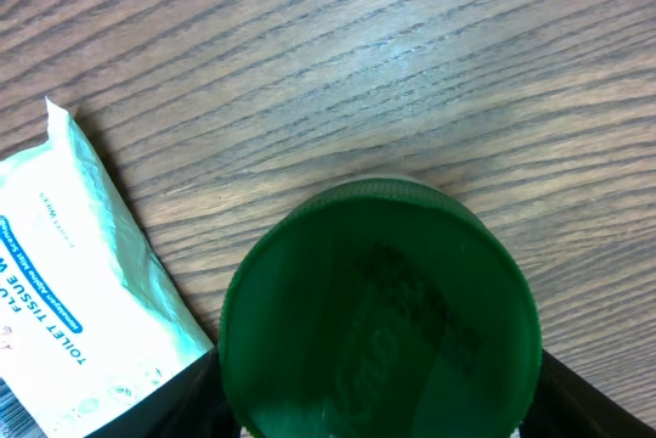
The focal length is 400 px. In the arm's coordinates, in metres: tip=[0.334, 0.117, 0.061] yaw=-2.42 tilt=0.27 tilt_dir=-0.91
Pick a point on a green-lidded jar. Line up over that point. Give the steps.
Green-lidded jar: at (379, 338)
Spot straight below the gripper: (384, 362)
Error right in the picture ≈ -0.001 m
Error up in the picture ≈ 0.016 m
Picture right, in the arm's axes = (cos(yaw), sin(yaw)) = (cos(-2.42), sin(-2.42)) = (-0.751, -0.661)
Picture up, in the arm's axes = (-sin(yaw), cos(yaw)) = (0.661, -0.751)
Move = error right * picture right + error up * picture up = -0.001 * (-0.751, -0.661) + 0.016 * (0.661, -0.751) = (0.011, -0.011) m
Target = tip + move = (0.334, 0.117) + (0.011, -0.011) = (0.345, 0.106) m
Length of the move = sqrt(0.011^2 + (-0.011)^2) = 0.016 m
Lined up before the move (within 0.02 m)? 0.016 < 0.02, so yes
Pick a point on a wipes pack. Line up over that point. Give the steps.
Wipes pack: at (101, 333)
Spot straight below the gripper: (384, 362)
Error right in the picture ≈ -0.105 m
Error up in the picture ≈ -0.017 m (measured in the arm's xy plane; from this camera angle, the point appears above the landing spot)
Picture right, in the arm's axes = (cos(yaw), sin(yaw)) = (cos(-2.42), sin(-2.42)) = (-0.751, -0.661)
Picture up, in the arm's axes = (-sin(yaw), cos(yaw)) = (0.661, -0.751)
Move = error right * picture right + error up * picture up = -0.105 * (-0.751, -0.661) + (-0.017) * (0.661, -0.751) = (0.068, 0.082) m
Target = tip + move = (0.334, 0.117) + (0.068, 0.082) = (0.402, 0.199) m
Length of the move = sqrt(0.068^2 + 0.082^2) = 0.107 m
Lined up before the move (within 0.02 m)? 0.107 >= 0.02, so no
